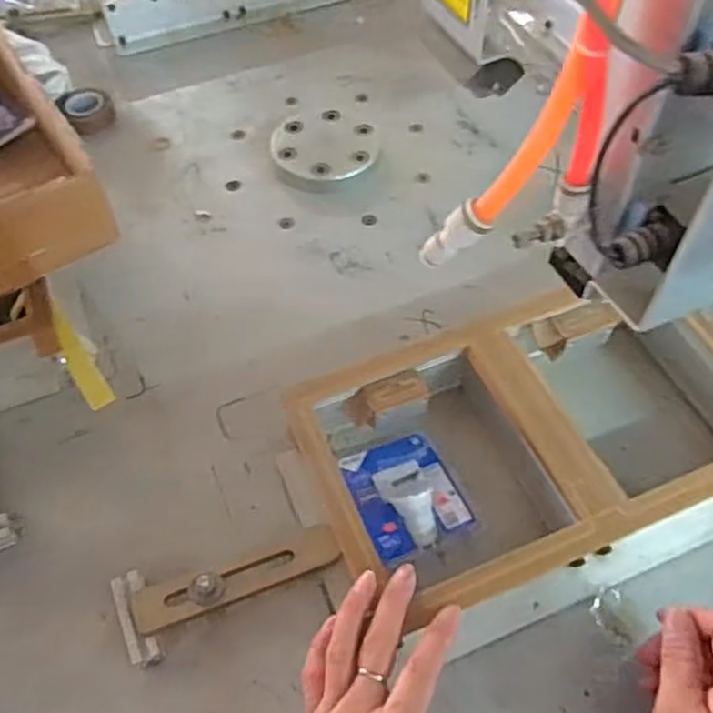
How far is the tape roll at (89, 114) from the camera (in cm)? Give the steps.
Edges: (75, 89), (102, 131)
Real size ≈ 5.8 cm
Size in the image = √((102 - 75)² + (131 - 89)²) = 50 px
Focal length ≈ 680 px
Depth = focal length × real size / size in the image = 680 × 5.8 / 50 = 78.9 cm
